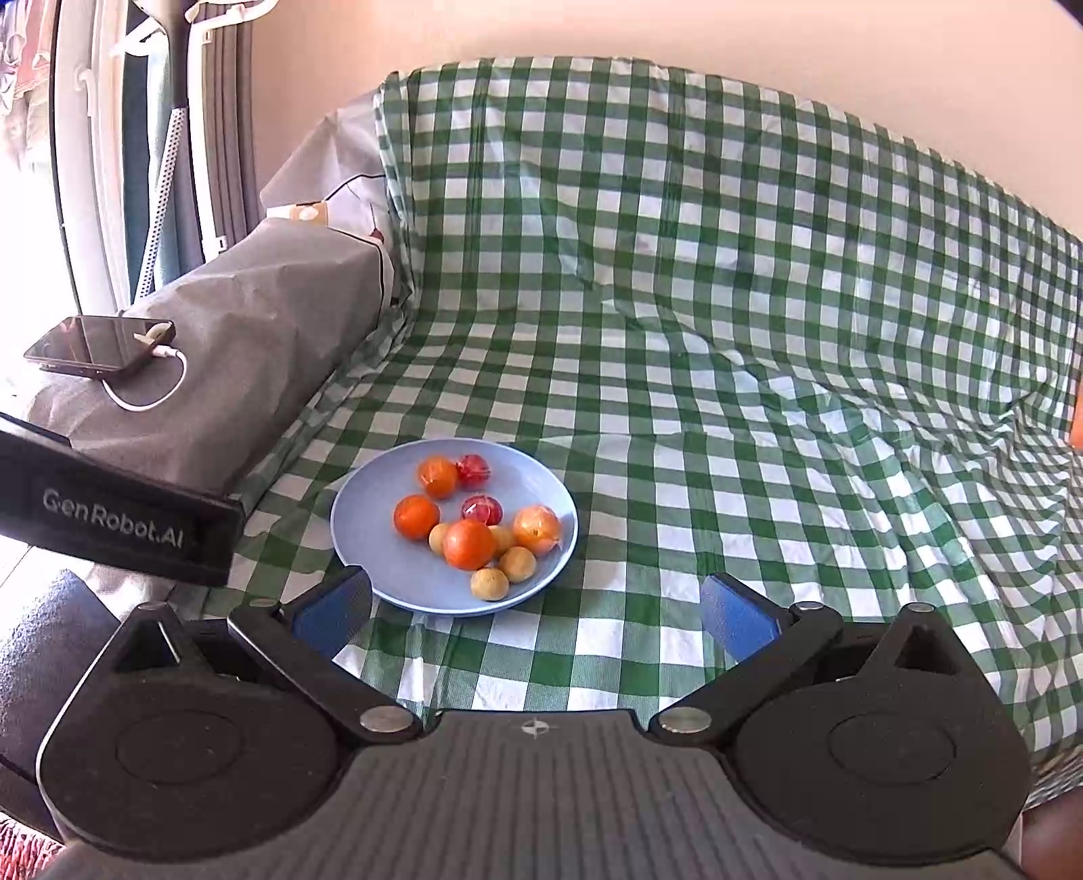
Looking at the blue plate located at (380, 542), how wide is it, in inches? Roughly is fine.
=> Around 8 inches across.
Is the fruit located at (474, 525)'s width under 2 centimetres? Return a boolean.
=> False
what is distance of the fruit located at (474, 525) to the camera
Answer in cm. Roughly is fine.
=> The camera is 36 centimetres from the fruit located at (474, 525).
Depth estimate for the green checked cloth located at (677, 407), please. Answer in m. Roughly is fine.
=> The green checked cloth located at (677, 407) sits about 0.60 metres away.
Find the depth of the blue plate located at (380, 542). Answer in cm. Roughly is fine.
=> That's 39 centimetres.
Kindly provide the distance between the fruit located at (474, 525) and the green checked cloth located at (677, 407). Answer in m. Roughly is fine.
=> Straight line: 0.34 metres.
